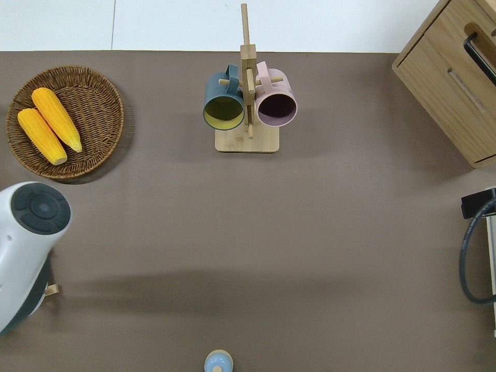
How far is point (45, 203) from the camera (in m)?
0.426
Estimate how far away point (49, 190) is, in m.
0.440
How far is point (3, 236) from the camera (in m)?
0.398
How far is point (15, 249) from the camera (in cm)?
39.5
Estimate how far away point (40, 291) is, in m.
0.431
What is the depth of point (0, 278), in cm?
38.6
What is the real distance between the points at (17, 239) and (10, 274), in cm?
3.8
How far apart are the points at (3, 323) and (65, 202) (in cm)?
14.7
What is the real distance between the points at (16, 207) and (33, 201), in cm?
2.0
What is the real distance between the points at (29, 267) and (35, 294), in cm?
3.8
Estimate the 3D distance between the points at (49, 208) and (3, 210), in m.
0.045
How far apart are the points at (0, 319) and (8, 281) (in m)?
0.040
